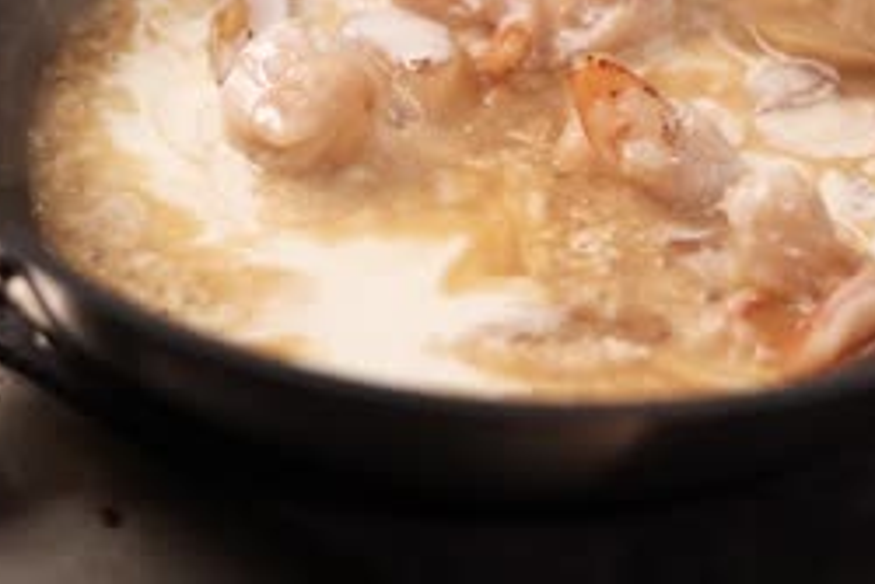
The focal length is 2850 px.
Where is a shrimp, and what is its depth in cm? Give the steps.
Location: (806, 278)
Opposite edges: (740, 183), (866, 354)
Span in the image = sqrt((866 - 740)^2 + (354 - 183)^2) = 212 px
Actual span ≈ 4.3 cm
Distance from the camera = focal length * actual span / span in the image = 2850 * 4.3 / 212 = 57.8 cm
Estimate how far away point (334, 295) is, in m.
0.59
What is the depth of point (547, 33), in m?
0.64
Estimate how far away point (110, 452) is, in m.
0.58
